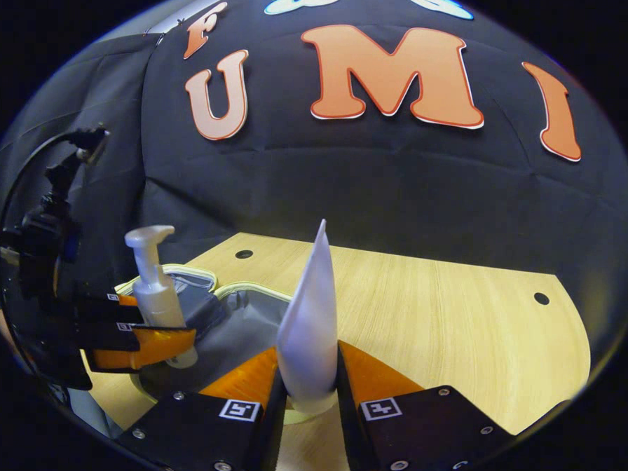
Question: Tell me how far into the scene the spot at pixel 333,235 sits, measured from the camera. Reply in plain English.
Answer: Its depth is about 23.9 inches.

Question: In this image, which is closer: the white tube at 310,323 or the pump bottle at 156,295? Reply in plain English.
Answer: The white tube is the nearer one.

Question: which is nearer, the open suitcase at 238,323 or the spot at pixel 392,258
Reply in plain English.
Answer: The open suitcase at 238,323 is nearer the lens.

Question: Tell me the distance between the white tube at 310,323 and the spot at pixel 390,221. Reply in plain English.
Answer: 18.3 inches

